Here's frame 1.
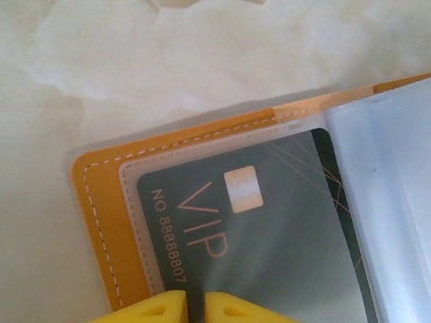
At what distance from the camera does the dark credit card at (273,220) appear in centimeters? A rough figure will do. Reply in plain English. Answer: Somewhere near 10 centimeters.
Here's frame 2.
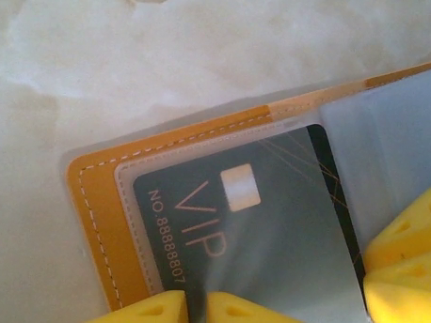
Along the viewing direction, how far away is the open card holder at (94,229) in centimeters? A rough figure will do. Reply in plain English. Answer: The depth is 9 centimeters.
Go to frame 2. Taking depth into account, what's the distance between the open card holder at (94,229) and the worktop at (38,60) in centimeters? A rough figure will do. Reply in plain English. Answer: 4 centimeters or so.
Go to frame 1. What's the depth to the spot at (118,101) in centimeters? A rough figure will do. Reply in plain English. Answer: It's about 9 centimeters away.
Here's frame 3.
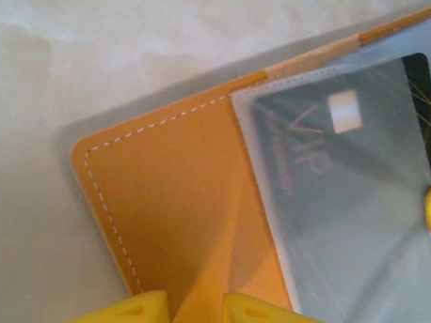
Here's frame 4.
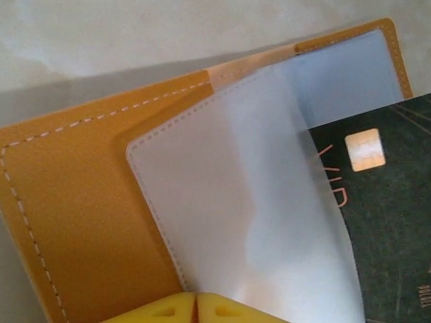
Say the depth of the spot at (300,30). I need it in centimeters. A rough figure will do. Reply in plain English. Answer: Close to 13 centimeters.
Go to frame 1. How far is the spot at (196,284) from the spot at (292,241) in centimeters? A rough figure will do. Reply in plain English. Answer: I get 3 centimeters.
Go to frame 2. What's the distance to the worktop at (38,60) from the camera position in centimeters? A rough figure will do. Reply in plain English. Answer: Roughly 9 centimeters from the viewpoint.
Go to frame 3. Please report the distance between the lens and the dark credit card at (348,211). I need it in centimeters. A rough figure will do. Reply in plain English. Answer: The depth is 11 centimeters.
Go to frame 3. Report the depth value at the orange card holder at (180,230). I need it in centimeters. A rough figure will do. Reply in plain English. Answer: It's roughly 10 centimeters from the lens.
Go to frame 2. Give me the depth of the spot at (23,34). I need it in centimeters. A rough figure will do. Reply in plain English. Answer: Approximately 9 centimeters.
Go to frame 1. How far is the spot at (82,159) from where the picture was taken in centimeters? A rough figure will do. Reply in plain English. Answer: The depth is 9 centimeters.
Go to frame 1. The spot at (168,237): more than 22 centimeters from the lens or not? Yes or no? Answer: no
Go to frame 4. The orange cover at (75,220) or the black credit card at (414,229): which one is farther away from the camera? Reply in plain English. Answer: Probably the black credit card.
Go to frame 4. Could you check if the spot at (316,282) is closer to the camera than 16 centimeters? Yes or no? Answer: yes
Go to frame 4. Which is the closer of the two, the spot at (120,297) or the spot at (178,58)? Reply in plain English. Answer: That's the spot at (120,297).
